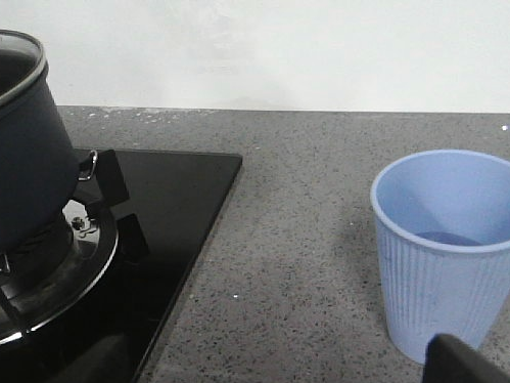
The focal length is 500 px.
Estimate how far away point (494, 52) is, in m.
0.465
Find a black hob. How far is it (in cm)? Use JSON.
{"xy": [109, 306], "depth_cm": 34.5}
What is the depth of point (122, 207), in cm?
43.1
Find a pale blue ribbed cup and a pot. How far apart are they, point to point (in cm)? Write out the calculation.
Pale blue ribbed cup: at (461, 215), depth ≈ 29.2 cm
Pot: at (14, 163), depth ≈ 28.7 cm
Difference across the image ≈ 25.8 cm
Depth difference = 29.2 − 28.7 = 0.5 cm
Straight-line distance = √(difference across the image² + depth difference²) = √(25.8² + 0.5²) = 25.8 cm
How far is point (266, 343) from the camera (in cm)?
31.8
